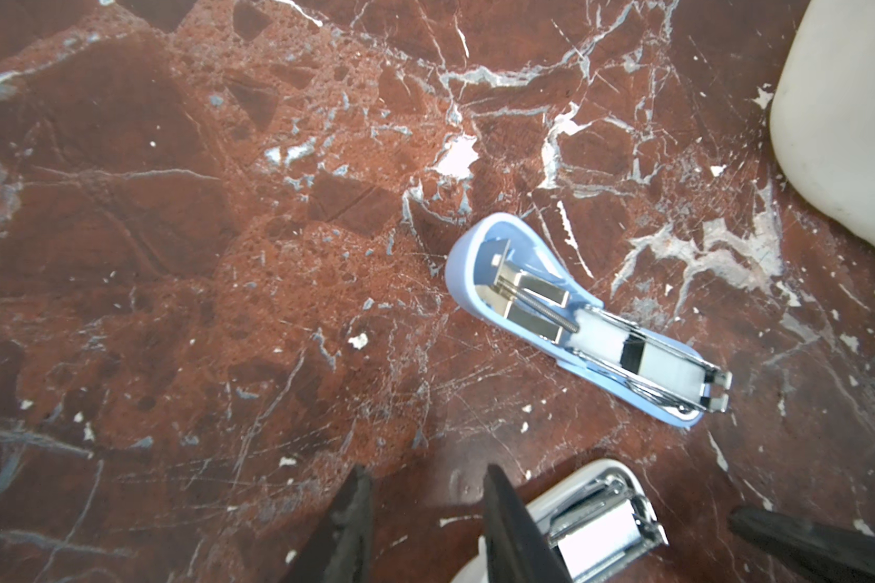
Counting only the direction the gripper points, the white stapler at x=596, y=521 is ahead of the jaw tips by 0.9 cm.
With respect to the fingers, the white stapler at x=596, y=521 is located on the right.
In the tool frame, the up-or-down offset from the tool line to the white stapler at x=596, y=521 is 3.0 cm down.
